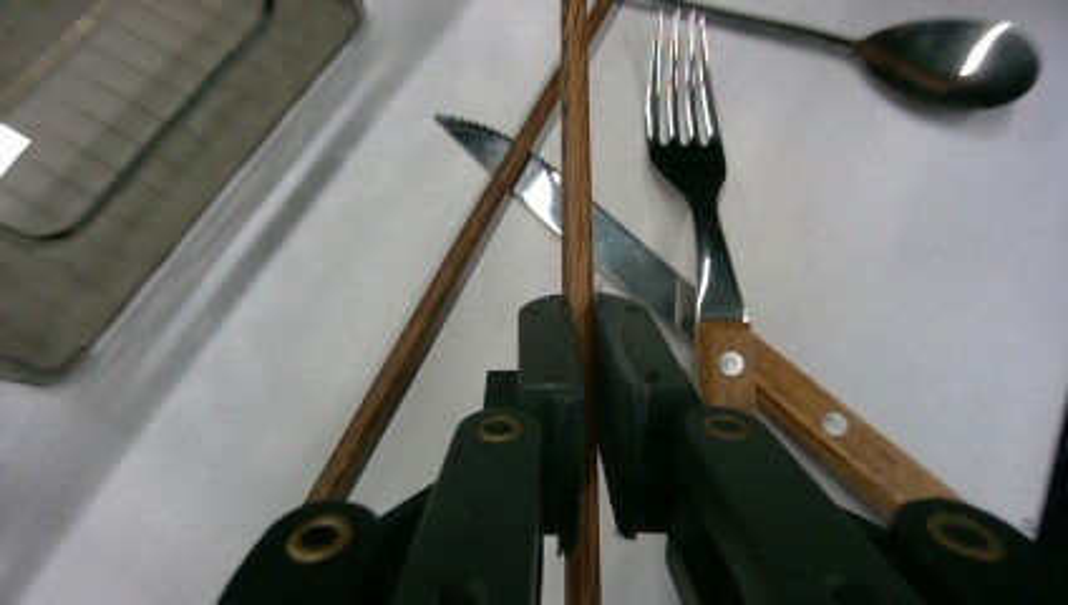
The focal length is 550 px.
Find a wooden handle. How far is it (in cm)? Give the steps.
Location: (872, 467)
Opposite edges: (822, 459), (856, 416)
Size in the image = √((856 - 822)² + (459 - 416)²) = 55 px
Real size ≈ 1.4 cm
Depth = focal length · real size / size in the image = 550 · 1.4 / 55 = 14.0 cm
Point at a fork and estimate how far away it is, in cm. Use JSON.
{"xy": [683, 139], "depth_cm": 17.1}
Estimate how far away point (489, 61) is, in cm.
18.0
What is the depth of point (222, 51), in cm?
13.6
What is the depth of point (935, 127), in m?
0.177
